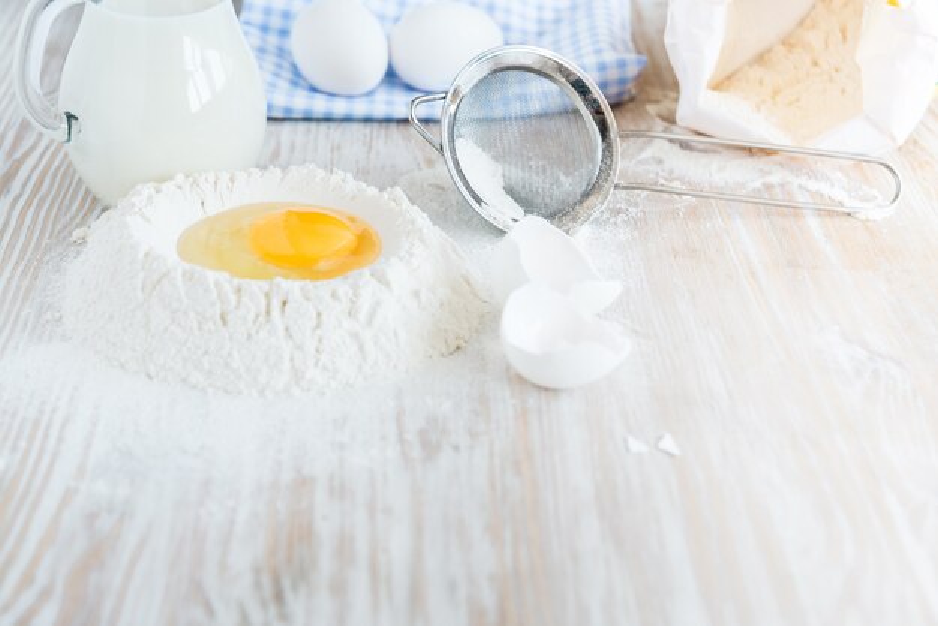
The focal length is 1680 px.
Prompt: Which is the more distant of pixel [363, 420] and the metal sieve?
Response: The metal sieve

Prompt: Which is the more distant of the sieve handle at [769, 149] and the eggshell half at [549, 265]?
Response: The sieve handle

Prompt: Which is the more distant of the broken eggshell at [559, 339] and pixel [301, 147]?
Response: Pixel [301, 147]

Prompt: Which is the more distant of pixel [495, 90] and pixel [227, 295]?
Response: Pixel [495, 90]

Prompt: How far apart, point to point, are the metal sieve at [559, 141] and the raw egg in flour at [280, 241]?
Response: 15.4 cm

